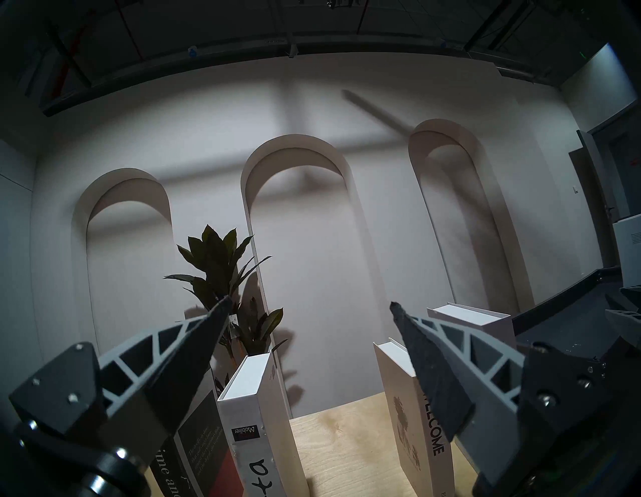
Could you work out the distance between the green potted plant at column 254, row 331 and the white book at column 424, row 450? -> 1318 millimetres
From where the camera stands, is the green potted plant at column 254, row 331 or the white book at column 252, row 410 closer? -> the white book
